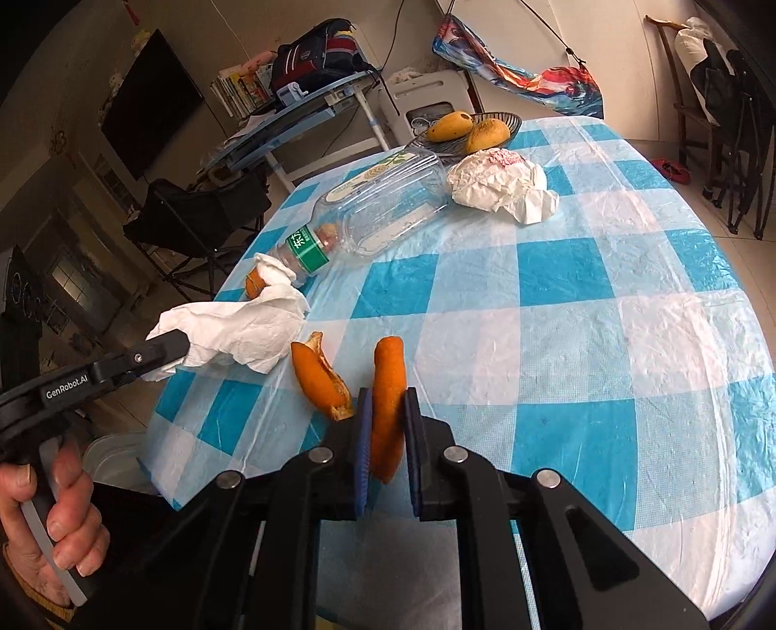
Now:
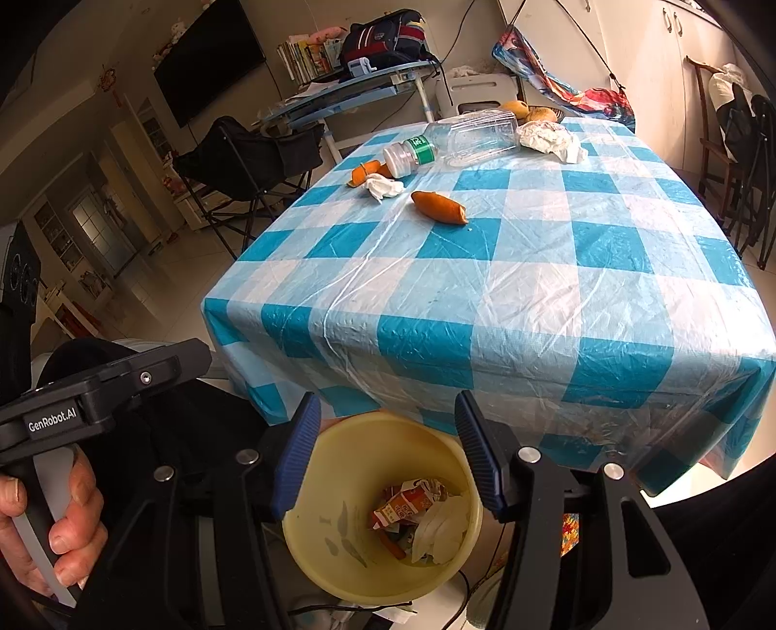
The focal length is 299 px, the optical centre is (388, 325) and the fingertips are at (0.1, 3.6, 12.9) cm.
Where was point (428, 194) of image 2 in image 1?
[303, 351]
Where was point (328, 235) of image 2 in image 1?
[216, 402]
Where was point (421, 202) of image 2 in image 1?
[297, 366]
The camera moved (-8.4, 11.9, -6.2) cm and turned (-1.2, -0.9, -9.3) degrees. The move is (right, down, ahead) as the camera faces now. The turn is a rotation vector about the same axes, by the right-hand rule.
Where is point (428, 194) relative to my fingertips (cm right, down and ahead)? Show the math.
Same point in image 1: (303, 351)
Lens distortion: too large to triangulate
Depth ≈ 23.6 cm
Right of the camera ≈ 3.4 cm
Down from the camera ≈ -11.2 cm
Offset = (right, down, depth) - fingertips = (3.4, -11.2, 23.6) - (0.1, 3.6, 12.9) = (3.3, -14.8, 10.7) cm
Would the fingertips close on that exact spot? no
